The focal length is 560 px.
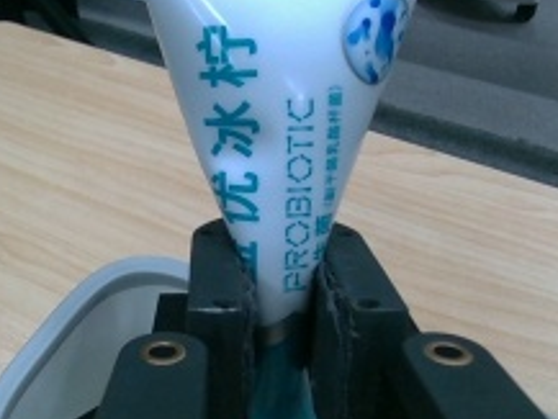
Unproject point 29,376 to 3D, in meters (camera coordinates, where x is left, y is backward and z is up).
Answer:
(0.064, -0.137, -0.043)

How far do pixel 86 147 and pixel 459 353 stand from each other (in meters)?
0.322

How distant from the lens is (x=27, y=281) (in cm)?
28.1

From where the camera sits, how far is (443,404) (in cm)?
6.2

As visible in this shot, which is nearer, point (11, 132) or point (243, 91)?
point (243, 91)

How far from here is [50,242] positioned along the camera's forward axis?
11.80 inches

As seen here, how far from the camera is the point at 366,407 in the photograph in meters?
0.079

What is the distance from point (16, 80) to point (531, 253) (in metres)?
0.358

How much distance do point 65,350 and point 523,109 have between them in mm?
1401

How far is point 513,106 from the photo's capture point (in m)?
1.378

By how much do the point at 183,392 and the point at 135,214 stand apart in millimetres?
268

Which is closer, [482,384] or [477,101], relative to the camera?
[482,384]

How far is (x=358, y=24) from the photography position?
72 millimetres

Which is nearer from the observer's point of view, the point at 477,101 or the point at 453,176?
the point at 453,176

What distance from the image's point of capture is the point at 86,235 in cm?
30.6

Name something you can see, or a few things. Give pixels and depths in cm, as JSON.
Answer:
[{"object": "tube", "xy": [276, 86], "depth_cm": 7.4}, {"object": "white cup", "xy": [65, 317], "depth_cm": 14.6}]

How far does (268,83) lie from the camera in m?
0.073

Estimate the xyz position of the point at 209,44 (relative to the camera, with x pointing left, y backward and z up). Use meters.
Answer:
(0.009, -0.072, 0.021)
